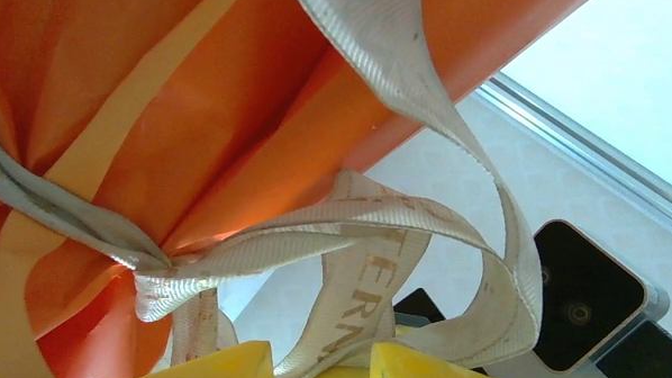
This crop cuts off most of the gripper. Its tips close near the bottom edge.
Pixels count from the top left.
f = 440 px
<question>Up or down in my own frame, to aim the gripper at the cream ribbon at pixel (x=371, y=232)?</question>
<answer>Up</answer>
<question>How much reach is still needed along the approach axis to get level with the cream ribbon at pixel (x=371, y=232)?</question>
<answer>0.013 metres</answer>
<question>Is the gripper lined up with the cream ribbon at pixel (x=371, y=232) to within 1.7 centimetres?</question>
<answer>No</answer>
